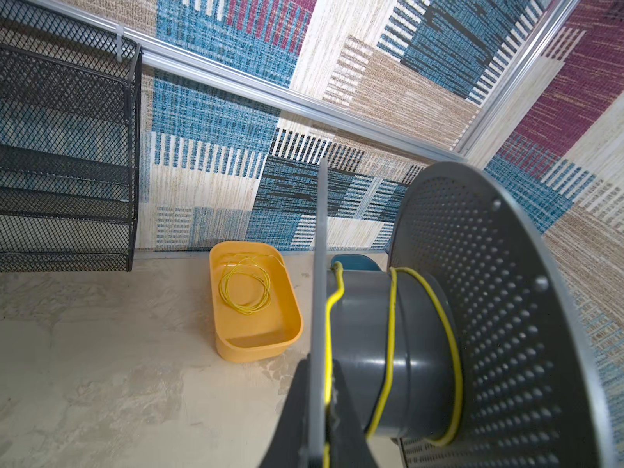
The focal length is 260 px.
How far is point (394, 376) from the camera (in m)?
0.11
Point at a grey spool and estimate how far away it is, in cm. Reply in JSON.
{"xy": [535, 416], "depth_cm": 7.5}
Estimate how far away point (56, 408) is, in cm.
34.4
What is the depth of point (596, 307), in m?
0.55
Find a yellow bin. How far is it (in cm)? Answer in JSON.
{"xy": [254, 337], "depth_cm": 52.1}
